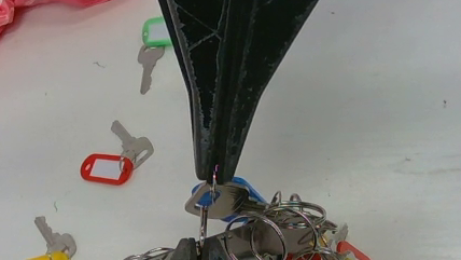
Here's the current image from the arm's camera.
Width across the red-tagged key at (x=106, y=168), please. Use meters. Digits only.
0.022

